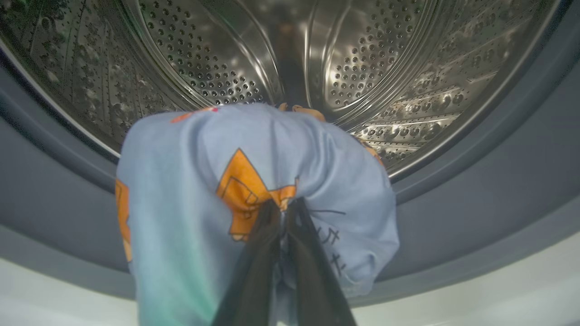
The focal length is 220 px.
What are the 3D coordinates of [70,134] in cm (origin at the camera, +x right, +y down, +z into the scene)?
(-14.0, -1.4, 13.8)

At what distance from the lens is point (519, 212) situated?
0.086 meters

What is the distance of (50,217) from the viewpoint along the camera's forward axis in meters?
0.104

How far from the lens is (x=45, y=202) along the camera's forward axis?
107mm

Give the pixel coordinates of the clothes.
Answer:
(190, 181)

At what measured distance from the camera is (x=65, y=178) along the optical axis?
12.2 centimetres

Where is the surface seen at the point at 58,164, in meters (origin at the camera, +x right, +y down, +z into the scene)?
(-0.134, 0.005, 0.123)

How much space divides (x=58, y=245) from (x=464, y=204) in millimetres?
198

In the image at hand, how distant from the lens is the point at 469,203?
0.345 feet

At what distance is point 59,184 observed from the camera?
0.384ft

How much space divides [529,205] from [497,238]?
0.018 metres

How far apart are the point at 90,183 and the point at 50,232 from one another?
1.47 inches

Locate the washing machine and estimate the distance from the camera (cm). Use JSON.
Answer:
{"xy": [453, 217], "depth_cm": 10.8}

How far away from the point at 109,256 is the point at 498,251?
0.184 m

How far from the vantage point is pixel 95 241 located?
112mm

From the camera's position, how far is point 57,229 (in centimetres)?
10.3
